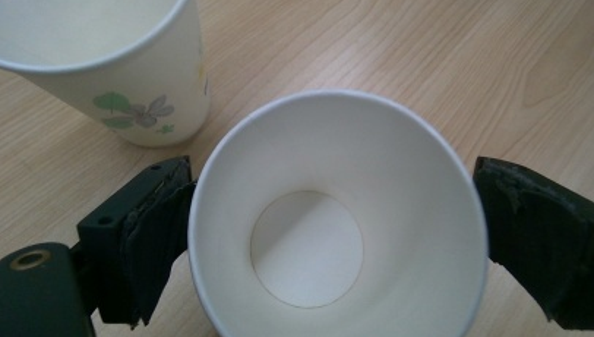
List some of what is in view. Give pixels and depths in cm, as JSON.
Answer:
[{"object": "plain white paper cup", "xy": [332, 233], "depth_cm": 14.6}]

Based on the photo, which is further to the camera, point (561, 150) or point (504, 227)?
point (561, 150)

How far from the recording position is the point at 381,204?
4.57 inches

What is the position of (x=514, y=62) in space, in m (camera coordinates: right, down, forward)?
(0.134, -0.066, 0.194)

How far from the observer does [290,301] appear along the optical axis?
13.4 cm

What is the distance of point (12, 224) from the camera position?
145 millimetres

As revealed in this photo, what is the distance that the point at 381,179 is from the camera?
0.350 ft

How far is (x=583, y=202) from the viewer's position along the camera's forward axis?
6.6 centimetres

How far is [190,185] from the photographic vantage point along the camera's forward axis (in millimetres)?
91

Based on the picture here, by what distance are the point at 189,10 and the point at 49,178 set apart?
11.6cm

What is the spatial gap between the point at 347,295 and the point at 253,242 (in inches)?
1.81

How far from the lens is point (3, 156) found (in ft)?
0.508

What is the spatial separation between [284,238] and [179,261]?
5.0 cm

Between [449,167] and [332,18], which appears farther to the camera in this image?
[332,18]

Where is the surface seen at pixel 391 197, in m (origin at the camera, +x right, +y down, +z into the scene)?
(0.032, 0.010, 0.107)

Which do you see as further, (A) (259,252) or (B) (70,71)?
(A) (259,252)

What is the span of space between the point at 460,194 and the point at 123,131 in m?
0.130

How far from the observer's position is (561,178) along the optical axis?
0.171 meters
